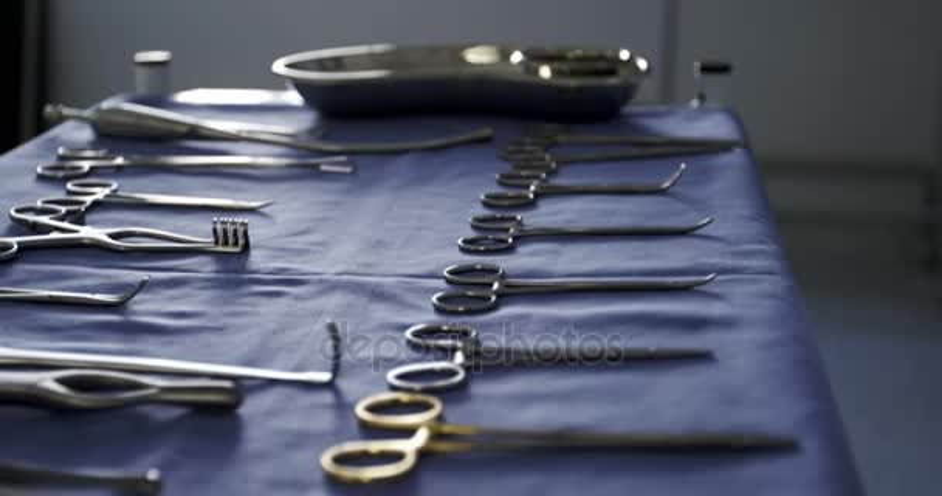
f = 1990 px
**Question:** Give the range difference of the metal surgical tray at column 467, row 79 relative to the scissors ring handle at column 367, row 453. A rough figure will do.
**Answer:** From the camera, the metal surgical tray at column 467, row 79 is more distant than the scissors ring handle at column 367, row 453 by 63 cm.

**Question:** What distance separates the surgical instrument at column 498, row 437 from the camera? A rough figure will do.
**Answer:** The camera is separated from the surgical instrument at column 498, row 437 by 71 cm.

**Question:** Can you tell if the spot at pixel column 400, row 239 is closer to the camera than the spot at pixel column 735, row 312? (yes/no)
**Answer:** no

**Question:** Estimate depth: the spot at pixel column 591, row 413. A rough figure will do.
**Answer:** The distance between the lens and the spot at pixel column 591, row 413 is 74 cm.

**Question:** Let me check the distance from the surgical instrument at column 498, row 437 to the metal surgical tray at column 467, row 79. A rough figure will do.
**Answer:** The 3D distance between the surgical instrument at column 498, row 437 and the metal surgical tray at column 467, row 79 comes to 64 cm.

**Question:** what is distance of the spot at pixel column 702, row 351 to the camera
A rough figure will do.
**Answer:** From the lens, the spot at pixel column 702, row 351 is about 79 cm away.

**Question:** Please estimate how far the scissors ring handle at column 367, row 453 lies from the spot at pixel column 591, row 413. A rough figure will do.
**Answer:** The distance from the scissors ring handle at column 367, row 453 to the spot at pixel column 591, row 413 is 9 cm.

